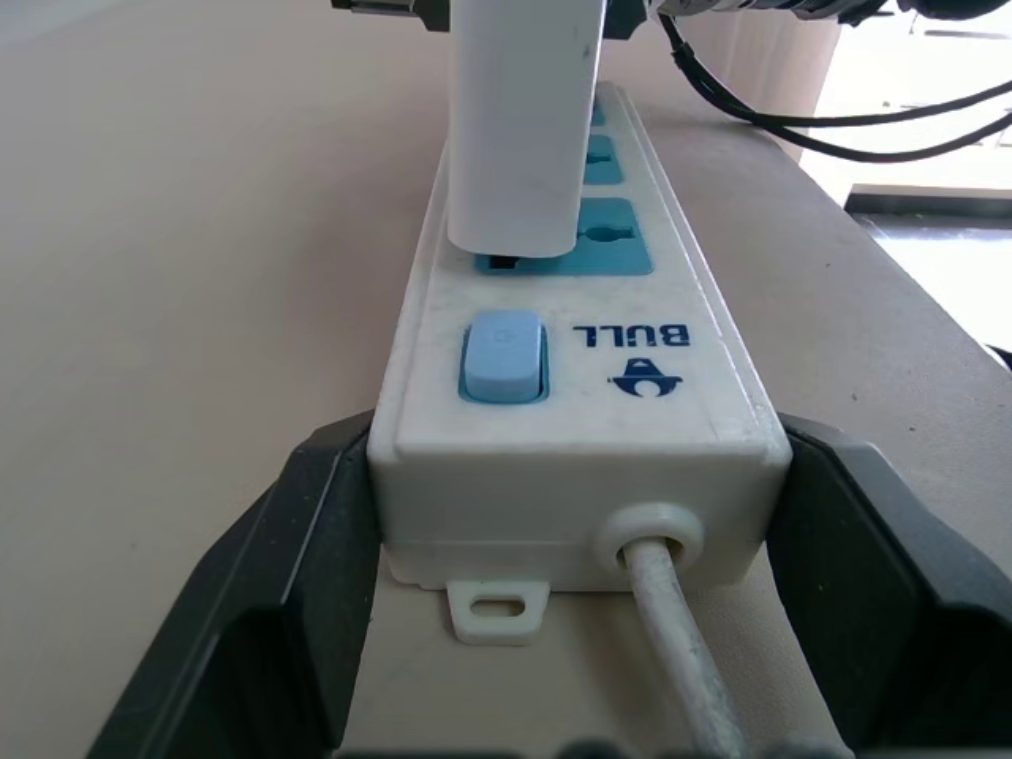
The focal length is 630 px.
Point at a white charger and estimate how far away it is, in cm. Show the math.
Position in the image: (528, 111)
Opposite edges: (450, 126), (589, 129)
Size in pixels = √((589 - 450)² + (129 - 126)²) = 139 px
Real size ≈ 2.1 cm
Depth = focal length · real size / size in pixels = 630 · 2.1 / 139 = 9.5 cm
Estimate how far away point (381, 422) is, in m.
0.086
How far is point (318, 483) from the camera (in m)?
0.074
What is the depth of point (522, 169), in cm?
9.7
